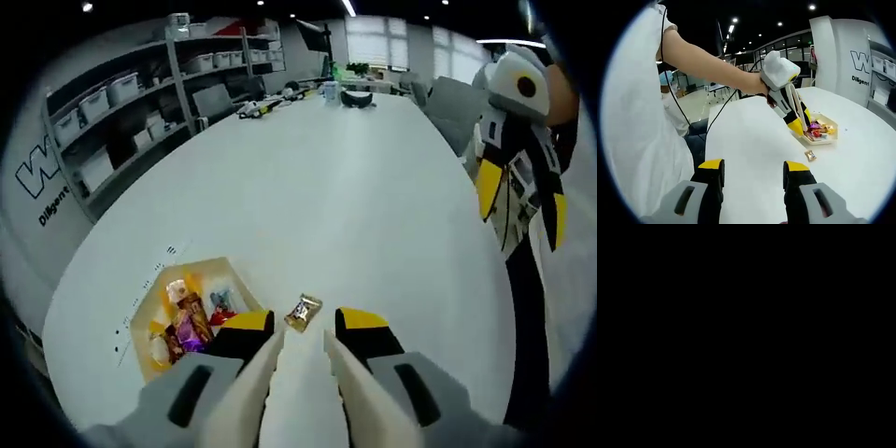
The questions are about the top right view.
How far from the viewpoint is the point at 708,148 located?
35.0 cm

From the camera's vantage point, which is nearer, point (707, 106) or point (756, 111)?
point (756, 111)

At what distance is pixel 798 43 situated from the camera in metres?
2.76

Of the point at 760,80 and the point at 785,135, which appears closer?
the point at 760,80

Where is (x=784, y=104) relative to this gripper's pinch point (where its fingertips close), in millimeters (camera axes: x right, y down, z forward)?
(62, -82, 90)

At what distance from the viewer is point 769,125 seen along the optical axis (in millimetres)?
443

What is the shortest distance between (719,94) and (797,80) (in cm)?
302.5

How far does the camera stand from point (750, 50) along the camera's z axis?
4.75m

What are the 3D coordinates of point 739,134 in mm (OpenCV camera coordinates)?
(-55, 76, 416)

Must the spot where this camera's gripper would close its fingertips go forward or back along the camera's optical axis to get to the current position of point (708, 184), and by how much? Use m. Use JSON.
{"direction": "back", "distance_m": 0.069}

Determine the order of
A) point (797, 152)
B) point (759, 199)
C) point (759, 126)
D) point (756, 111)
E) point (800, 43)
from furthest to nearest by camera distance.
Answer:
point (800, 43)
point (756, 111)
point (759, 126)
point (797, 152)
point (759, 199)

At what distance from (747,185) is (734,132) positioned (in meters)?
0.25

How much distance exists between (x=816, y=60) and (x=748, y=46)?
13.592 feet

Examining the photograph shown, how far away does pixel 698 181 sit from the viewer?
5.9cm

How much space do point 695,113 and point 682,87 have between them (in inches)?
130.50

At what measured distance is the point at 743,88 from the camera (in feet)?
0.83

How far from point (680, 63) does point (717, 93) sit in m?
4.10

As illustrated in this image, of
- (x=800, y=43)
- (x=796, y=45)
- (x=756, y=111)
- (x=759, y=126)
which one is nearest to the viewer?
(x=759, y=126)

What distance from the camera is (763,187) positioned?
20.2 centimetres

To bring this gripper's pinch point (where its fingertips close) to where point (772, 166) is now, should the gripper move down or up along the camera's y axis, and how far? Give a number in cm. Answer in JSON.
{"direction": "down", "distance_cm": 9.1}

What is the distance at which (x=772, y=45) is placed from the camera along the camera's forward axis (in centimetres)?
401.3

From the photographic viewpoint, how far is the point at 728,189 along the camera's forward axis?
0.668 ft

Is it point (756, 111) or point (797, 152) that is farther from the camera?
point (756, 111)

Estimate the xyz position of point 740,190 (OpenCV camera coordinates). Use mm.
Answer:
(-29, 189, 201)

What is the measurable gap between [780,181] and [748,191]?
0.284ft

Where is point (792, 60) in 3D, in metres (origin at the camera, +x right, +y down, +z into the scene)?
(1.687, -2.319, 3.345)

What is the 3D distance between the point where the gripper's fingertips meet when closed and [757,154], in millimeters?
194
